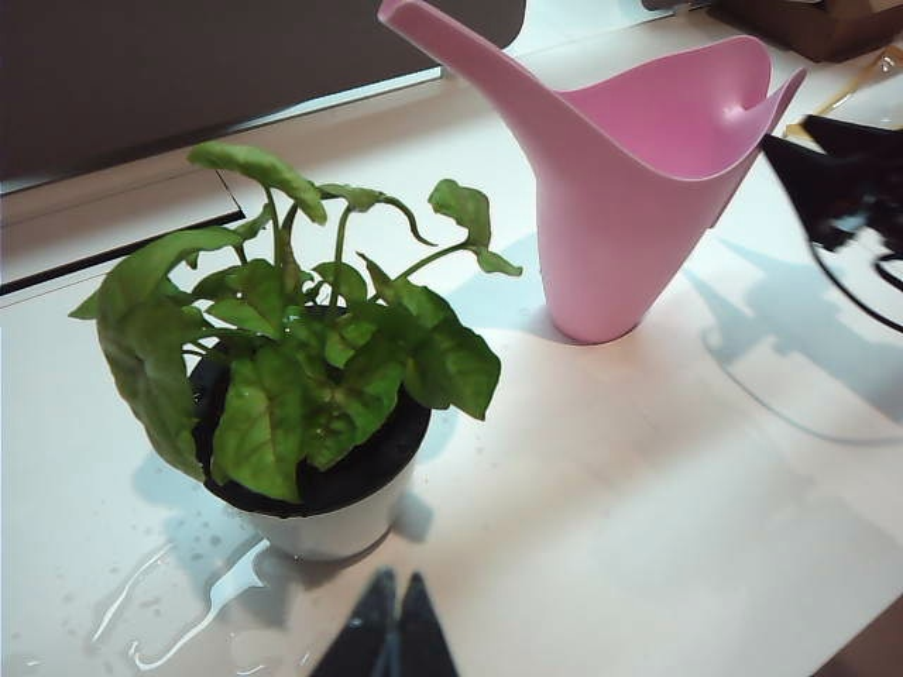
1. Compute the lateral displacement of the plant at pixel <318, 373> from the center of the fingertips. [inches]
Left: 2 inches.
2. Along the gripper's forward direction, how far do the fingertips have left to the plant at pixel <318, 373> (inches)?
6 inches.
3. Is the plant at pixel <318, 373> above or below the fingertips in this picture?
Above.
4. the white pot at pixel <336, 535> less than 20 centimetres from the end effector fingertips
No.
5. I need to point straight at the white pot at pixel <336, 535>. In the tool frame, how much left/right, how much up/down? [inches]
Left: 3 inches; down: 7 inches.
